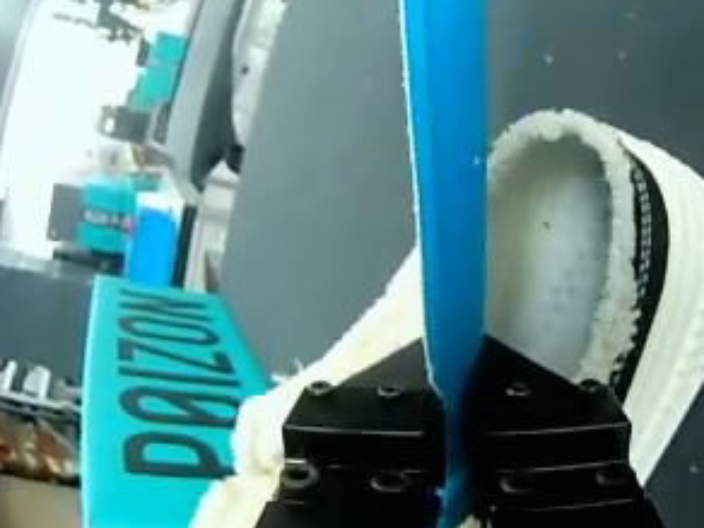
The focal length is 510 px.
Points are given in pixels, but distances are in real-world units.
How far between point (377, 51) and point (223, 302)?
0.366m

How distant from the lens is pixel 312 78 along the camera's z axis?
1.422 ft

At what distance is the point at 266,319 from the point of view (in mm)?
447

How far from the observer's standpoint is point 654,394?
100 millimetres

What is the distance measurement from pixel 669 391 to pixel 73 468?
4348mm

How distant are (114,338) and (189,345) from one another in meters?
0.071

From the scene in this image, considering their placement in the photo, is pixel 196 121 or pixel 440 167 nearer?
pixel 440 167

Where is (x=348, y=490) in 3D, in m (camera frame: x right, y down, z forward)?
(-0.002, 0.036, 0.076)

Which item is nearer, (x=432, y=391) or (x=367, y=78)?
(x=432, y=391)

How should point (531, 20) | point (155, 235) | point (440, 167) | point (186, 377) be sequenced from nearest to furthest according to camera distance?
point (440, 167), point (531, 20), point (186, 377), point (155, 235)

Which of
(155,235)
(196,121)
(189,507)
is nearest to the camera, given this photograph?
(189,507)

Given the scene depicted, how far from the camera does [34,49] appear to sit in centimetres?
387.8

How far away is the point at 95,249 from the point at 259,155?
144.7 cm

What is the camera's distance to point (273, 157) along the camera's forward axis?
1.622 feet

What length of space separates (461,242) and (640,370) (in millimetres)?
56

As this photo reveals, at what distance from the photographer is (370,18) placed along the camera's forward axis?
344 millimetres

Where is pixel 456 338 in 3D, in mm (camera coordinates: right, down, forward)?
(18, 14, 89)

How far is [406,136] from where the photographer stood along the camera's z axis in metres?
0.274

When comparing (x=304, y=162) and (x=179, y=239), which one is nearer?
(x=304, y=162)

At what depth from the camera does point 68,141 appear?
14.024 ft

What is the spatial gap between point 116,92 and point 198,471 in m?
4.960

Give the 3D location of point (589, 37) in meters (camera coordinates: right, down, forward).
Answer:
(0.088, -0.084, 0.163)

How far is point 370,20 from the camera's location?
34.3 centimetres
